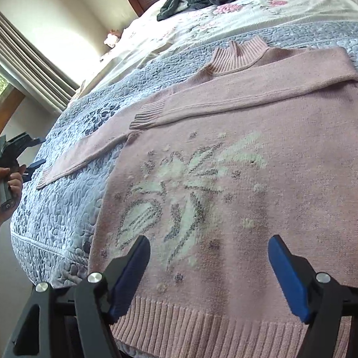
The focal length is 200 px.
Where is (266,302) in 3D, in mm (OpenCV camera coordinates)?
(82, 122, 156)

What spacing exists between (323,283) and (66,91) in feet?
5.79

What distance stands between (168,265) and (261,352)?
0.494ft

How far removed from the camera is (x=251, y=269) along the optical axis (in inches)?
7.07

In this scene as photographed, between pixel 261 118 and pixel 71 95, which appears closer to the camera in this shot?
pixel 261 118

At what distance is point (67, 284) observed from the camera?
0.964 feet

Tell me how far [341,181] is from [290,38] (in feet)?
1.41

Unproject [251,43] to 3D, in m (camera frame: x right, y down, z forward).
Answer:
(0.179, -0.376, 0.429)

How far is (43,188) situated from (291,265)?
746mm

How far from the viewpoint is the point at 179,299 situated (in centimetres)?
20.5

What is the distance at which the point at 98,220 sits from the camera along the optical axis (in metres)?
0.32

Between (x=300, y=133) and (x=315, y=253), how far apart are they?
0.15m

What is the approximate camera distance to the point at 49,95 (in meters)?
1.18

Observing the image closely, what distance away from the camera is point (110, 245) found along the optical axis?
0.994 feet

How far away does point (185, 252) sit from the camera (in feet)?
0.75

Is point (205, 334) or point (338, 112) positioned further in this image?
point (338, 112)

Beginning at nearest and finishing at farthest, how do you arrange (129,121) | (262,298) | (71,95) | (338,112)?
(262,298), (338,112), (129,121), (71,95)

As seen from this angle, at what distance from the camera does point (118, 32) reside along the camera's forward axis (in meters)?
1.65

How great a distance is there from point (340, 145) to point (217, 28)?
2.255 ft

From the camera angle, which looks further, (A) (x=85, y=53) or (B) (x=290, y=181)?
(A) (x=85, y=53)

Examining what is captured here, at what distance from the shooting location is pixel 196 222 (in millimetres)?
237

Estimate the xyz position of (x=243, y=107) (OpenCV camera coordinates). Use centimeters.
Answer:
(10.5, -12.2, 30.9)

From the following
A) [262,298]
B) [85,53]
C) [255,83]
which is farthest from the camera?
[85,53]
